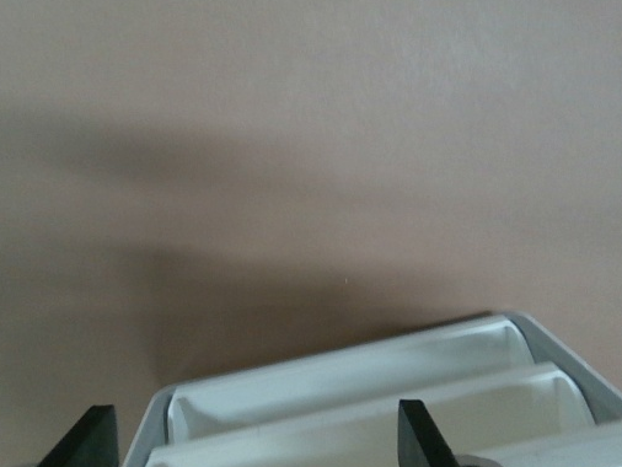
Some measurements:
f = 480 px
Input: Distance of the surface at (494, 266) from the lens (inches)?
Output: 13.9 in
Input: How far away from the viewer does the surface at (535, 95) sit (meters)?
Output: 0.320 m
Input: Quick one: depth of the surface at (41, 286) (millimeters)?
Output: 329 mm
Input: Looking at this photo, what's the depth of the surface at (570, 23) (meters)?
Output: 0.309 m
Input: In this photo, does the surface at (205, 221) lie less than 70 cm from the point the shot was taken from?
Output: Yes
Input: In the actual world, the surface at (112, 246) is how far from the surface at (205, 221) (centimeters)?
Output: 6.8 cm
